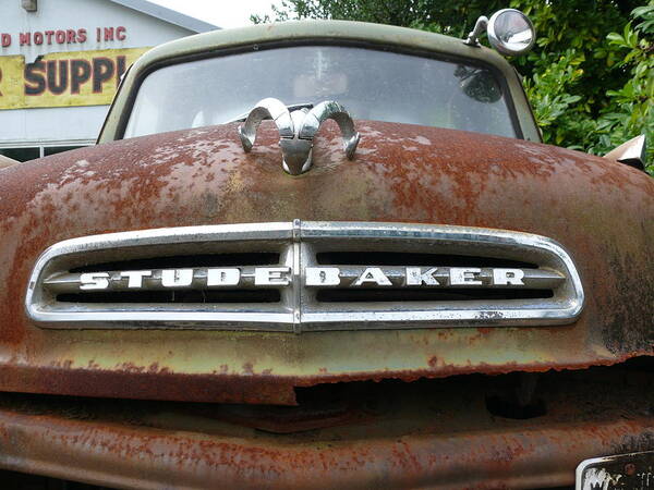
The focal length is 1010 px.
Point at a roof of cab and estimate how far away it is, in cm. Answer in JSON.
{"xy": [311, 34], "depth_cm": 319.1}
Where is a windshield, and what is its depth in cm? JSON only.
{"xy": [317, 85], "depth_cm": 308.4}
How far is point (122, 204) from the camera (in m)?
2.276
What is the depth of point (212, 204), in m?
2.227
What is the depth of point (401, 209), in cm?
223.3
